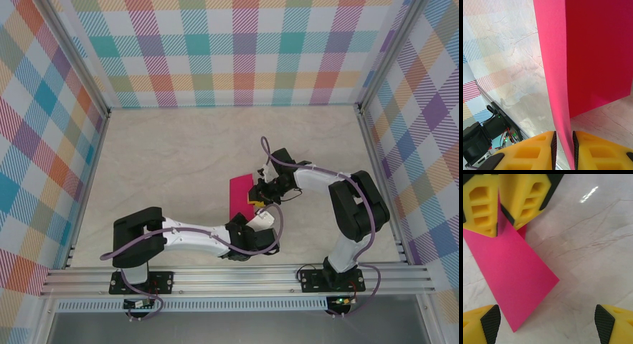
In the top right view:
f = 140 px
> Find the left/right offset of the sheet located at (599, 53) relative to the tips of the gripper.
Right by 0.019 m
> How far forward along the gripper's axis does the sheet located at (599, 53) sit relative to the gripper's fingertips?
0.009 m
> vertical offset of the sheet located at (599, 53) from the tool axis in the gripper frame?
[1] up by 0.055 m
[2] down by 0.055 m
1
